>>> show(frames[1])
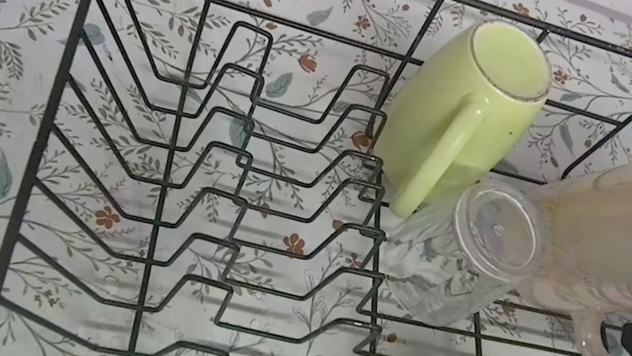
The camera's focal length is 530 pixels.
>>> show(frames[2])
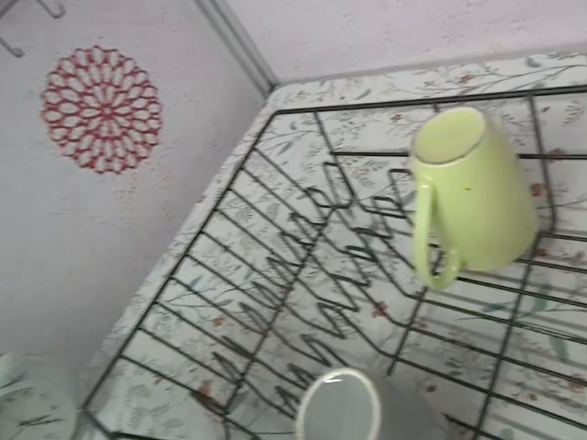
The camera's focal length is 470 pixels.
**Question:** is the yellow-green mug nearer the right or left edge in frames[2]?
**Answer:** right

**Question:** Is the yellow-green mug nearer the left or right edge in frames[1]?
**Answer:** right

